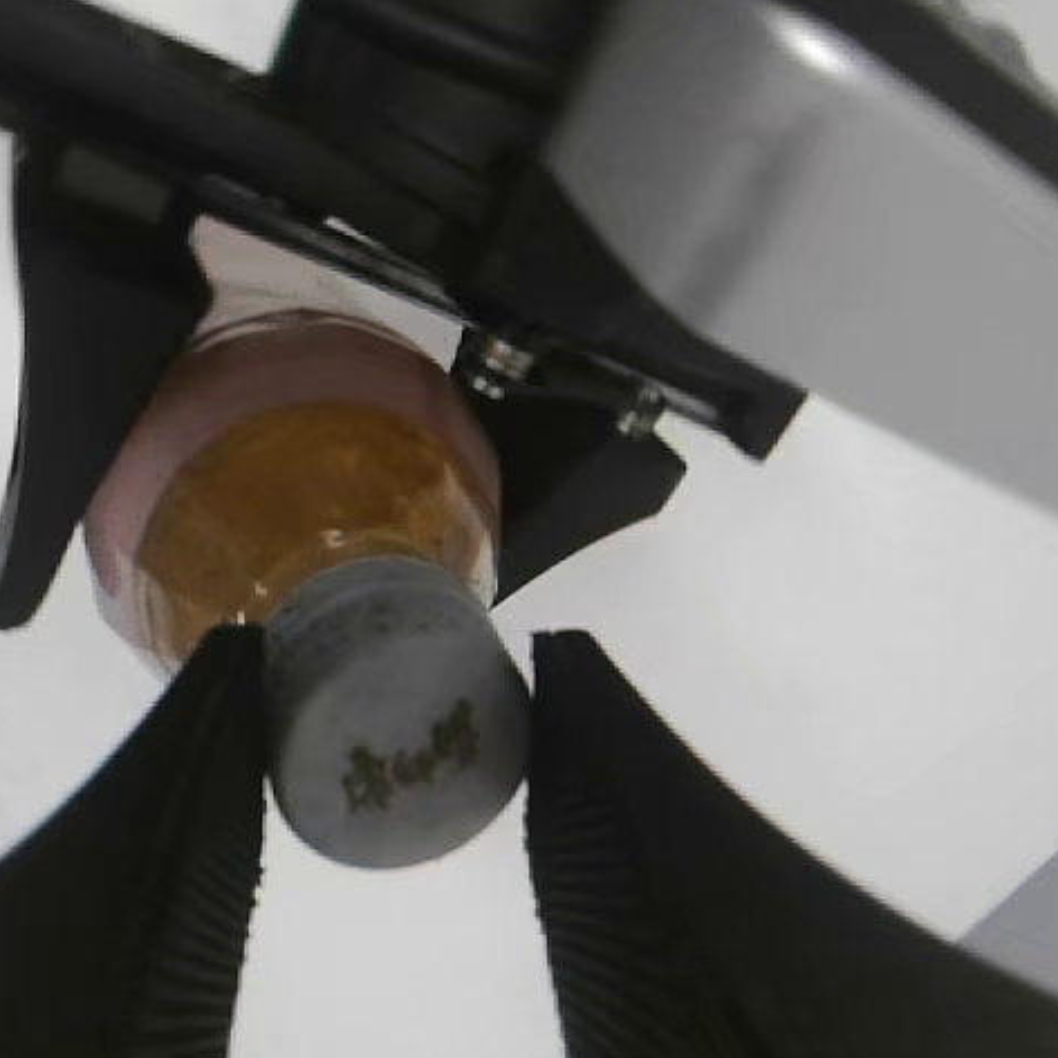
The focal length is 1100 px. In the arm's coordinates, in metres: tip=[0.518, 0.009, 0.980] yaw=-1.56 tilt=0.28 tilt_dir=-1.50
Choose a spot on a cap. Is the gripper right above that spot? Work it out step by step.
Cap: at (400, 716)
Where the gripper would land: (402, 721)
Gap right in the picture ≈ -0.004 m
Gap up in the picture ≈ 0.010 m
Picture right, in the arm's axes = (cos(yaw), sin(yaw)) = (cos(-1.56), sin(-1.56)) = (0.011, -1.000)
Picture up, in the arm's axes = (-sin(yaw), cos(yaw)) = (1.000, 0.011)
Move = gap right * picture right + gap up * picture up = -0.004 * (0.011, -1.000) + 0.010 * (1.000, 0.011) = (0.010, 0.004) m
Goal = tip + move = (0.518, 0.009) + (0.010, 0.004) = (0.528, 0.013) m
Distance to move = sqrt(0.010^2 + 0.004^2) = 0.011 m
Lined up (within 0.02 m)? 0.011 < 0.02, so yes
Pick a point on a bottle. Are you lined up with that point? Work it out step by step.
Bottle: at (301, 487)
Where the gripper would land: (402, 721)
Gap right in the picture ≈ -0.006 m
Gap up in the picture ≈ 0.020 m
Picture right, in the arm's axes = (cos(yaw), sin(yaw)) = (cos(-1.56), sin(-1.56)) = (0.011, -1.000)
Picture up, in the arm's axes = (-sin(yaw), cos(yaw)) = (1.000, 0.011)
Move = gap right * picture right + gap up * picture up = -0.006 * (0.011, -1.000) + 0.020 * (1.000, 0.011) = (0.020, 0.006) m
Goal = tip + move = (0.518, 0.009) + (0.020, 0.006) = (0.538, 0.015) m
Distance to move = sqrt(0.020^2 + 0.006^2) = 0.021 m
Lined up (within 0.02 m)? 0.021 >= 0.02, so no
